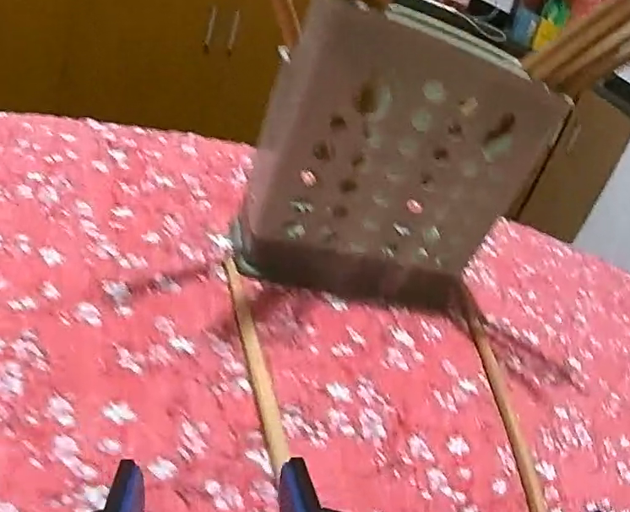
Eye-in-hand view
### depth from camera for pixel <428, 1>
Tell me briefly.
It's roughly 52.7 inches from the lens.

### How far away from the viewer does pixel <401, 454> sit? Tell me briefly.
Depth: 7.8 inches.

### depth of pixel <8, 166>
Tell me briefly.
Maybe 10.6 inches.

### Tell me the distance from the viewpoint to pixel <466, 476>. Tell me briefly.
Roughly 8.0 inches from the viewpoint.

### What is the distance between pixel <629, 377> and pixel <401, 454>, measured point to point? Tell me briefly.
roughly 10.0 inches

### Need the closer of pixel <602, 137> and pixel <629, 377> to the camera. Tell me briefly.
Pixel <629, 377> is the nearer one.

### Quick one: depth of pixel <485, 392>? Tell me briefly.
About 10.0 inches from the camera.

